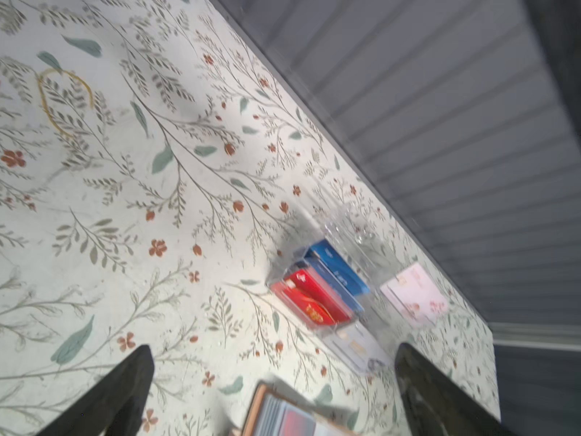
Operator: From the camera, how far is pixel [119, 221] (centimetres)?
Robot: 21.8 cm
Operator: how far away is pixel [435, 110] from the camera in this shot
Give it in centimetres.
Robot: 41.8 cm
Operator: Check whether pixel [390, 48] lies at a greater depth than pixel [279, 340]. Yes or no?
Robot: yes
